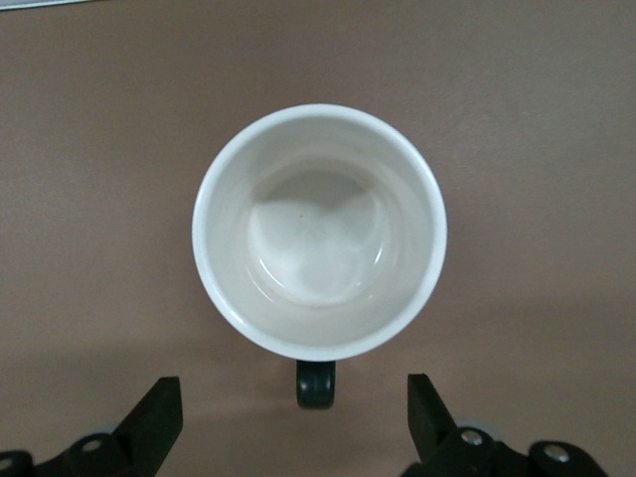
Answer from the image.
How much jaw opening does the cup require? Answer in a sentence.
I'd say 11.3 cm.
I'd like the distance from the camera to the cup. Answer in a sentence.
The camera is 22.5 cm from the cup.
